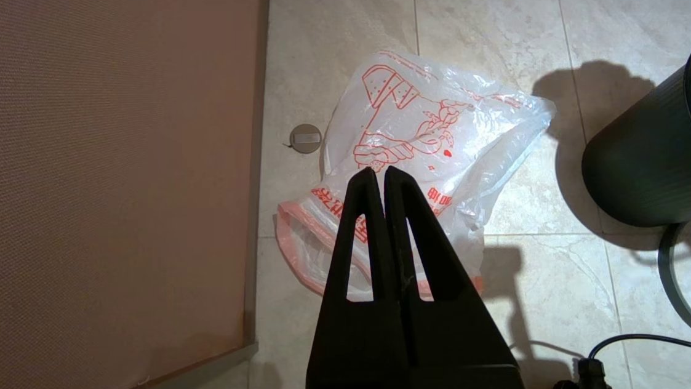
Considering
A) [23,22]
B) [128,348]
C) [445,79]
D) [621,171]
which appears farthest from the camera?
[445,79]

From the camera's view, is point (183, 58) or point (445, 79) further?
point (445, 79)

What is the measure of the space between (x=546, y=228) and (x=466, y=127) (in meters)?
0.225

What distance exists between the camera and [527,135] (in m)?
0.713

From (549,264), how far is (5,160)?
72.2 centimetres

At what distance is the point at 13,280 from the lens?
0.220 m

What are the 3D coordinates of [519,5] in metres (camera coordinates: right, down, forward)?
(0.364, -0.397, 0.845)

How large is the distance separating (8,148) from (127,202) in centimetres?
10.8

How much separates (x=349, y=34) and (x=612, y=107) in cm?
53.4

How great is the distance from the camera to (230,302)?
1.761 feet

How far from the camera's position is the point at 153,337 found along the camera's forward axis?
35.5 centimetres

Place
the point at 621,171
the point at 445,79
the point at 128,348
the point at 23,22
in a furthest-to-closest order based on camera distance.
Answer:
the point at 445,79 > the point at 621,171 > the point at 128,348 > the point at 23,22

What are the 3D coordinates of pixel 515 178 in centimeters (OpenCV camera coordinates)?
(30.7, -2.9, 72.6)

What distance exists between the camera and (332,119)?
0.685m

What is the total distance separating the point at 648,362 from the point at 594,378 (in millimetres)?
299

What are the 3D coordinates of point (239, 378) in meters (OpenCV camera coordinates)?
(-0.166, 0.286, 0.621)

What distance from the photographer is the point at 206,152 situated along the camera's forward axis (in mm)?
474

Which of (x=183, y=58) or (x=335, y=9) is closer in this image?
(x=183, y=58)

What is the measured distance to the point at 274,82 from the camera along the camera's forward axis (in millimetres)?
765

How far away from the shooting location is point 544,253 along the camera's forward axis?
2.261 ft

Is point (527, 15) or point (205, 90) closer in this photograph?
point (205, 90)

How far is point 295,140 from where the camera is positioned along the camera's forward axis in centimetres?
72.9

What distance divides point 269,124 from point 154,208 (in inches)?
15.86
